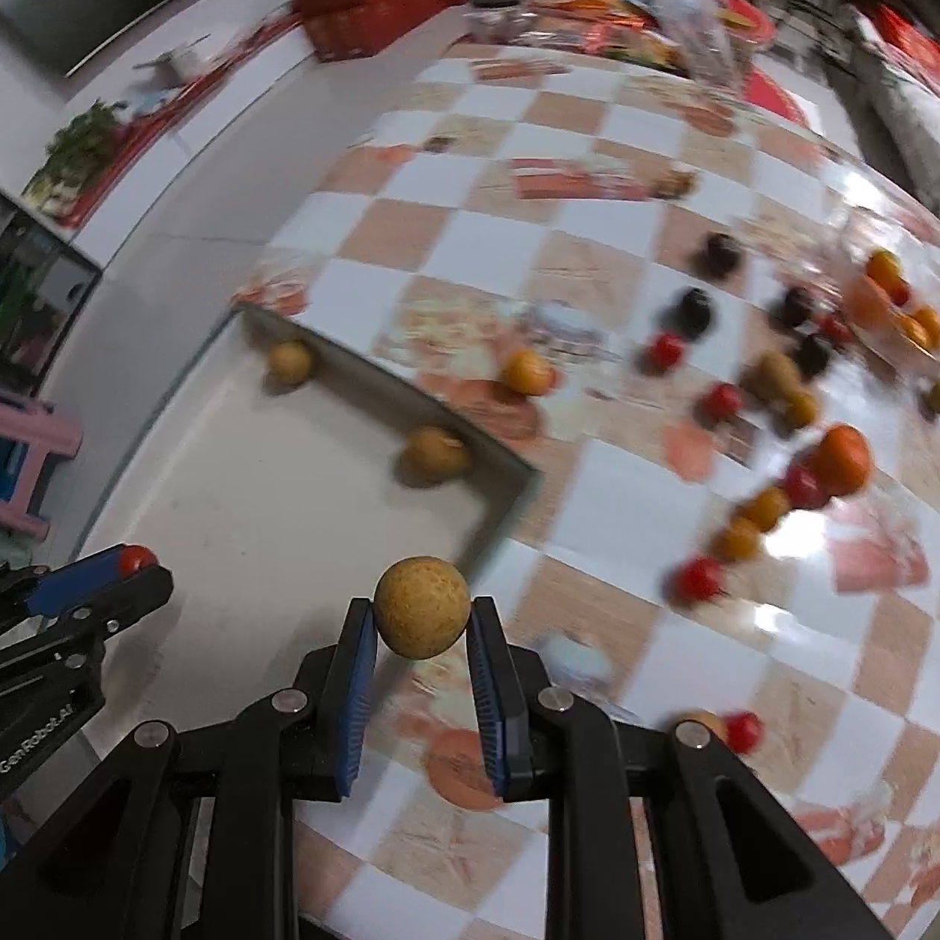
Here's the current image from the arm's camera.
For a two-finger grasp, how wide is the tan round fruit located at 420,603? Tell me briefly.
Close to 2.4 centimeters.
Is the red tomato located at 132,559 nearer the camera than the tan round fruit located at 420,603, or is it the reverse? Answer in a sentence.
The tan round fruit is closest.
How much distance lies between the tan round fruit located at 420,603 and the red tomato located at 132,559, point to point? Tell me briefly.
Just about 14.0 centimeters.
